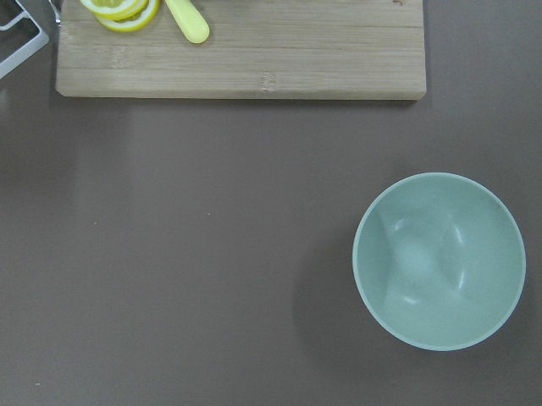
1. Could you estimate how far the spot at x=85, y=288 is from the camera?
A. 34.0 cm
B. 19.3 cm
A.
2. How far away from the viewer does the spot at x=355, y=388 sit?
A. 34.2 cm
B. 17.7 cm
A.
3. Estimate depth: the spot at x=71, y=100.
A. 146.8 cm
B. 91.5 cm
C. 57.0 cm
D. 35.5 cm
D.
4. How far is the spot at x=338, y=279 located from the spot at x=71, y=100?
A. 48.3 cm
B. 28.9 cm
B.
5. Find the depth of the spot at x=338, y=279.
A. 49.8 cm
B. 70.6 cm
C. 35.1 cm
C.
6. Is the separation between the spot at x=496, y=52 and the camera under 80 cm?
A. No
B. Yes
B.
